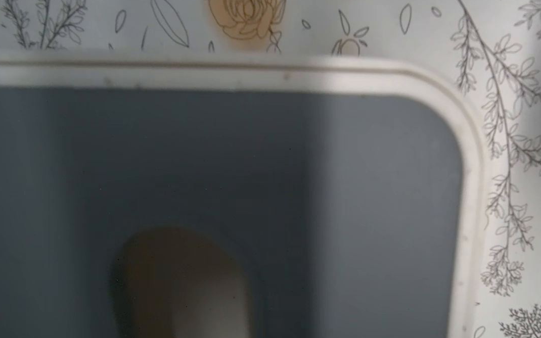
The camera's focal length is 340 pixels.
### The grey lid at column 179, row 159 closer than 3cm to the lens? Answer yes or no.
No.

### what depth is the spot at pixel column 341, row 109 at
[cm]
Around 5.8cm.

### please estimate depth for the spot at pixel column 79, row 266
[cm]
Around 7.7cm.

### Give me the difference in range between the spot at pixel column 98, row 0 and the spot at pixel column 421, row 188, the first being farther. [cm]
Around 10.4cm.

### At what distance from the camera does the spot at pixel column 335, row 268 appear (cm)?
Around 6.3cm.

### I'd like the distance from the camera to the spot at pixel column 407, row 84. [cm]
Around 5.5cm.

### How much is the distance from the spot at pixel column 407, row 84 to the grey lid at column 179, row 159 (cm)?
Around 4.2cm.

